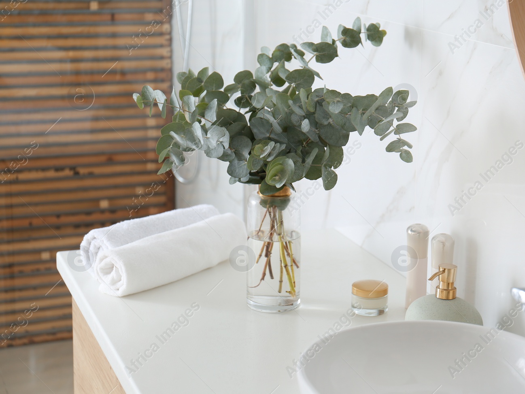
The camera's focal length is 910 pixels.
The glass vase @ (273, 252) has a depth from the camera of 146 cm.
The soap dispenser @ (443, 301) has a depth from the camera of 132 cm.
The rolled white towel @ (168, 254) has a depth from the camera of 155 cm.
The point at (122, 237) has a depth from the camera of 158 cm.
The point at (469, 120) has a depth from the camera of 142 cm.
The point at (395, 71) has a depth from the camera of 164 cm.
